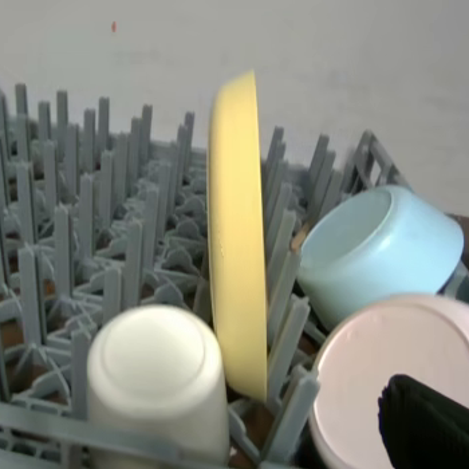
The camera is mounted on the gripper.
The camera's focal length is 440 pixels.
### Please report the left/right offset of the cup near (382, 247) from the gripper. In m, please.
0.127 m to the right

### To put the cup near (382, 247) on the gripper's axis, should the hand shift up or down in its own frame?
down

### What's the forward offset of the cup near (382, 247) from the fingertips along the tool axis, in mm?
about 171 mm

